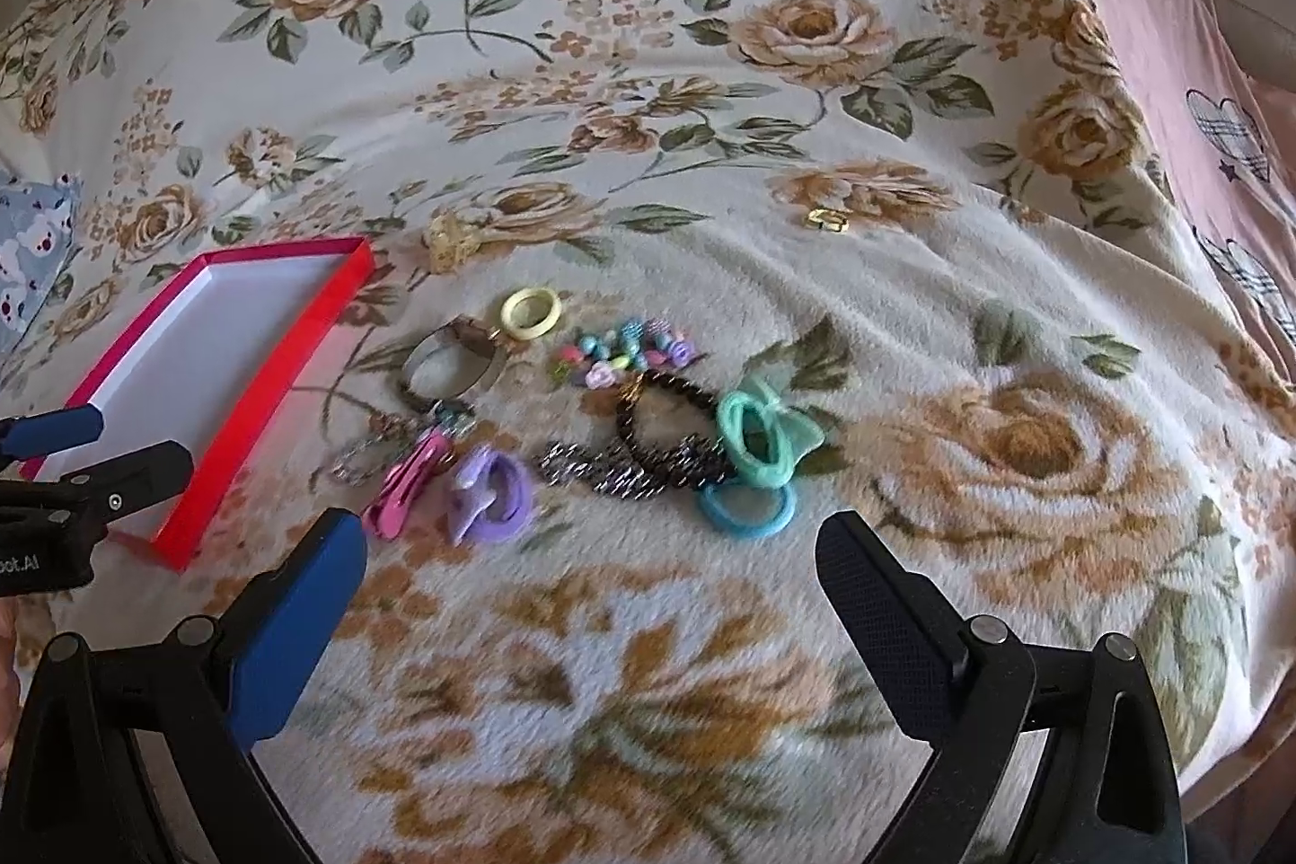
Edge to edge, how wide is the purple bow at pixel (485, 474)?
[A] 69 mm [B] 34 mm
B
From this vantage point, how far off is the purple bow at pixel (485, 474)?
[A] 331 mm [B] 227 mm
B
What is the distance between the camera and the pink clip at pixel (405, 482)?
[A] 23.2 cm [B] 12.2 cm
A
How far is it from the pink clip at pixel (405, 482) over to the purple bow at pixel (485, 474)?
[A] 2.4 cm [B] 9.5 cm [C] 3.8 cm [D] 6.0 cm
C
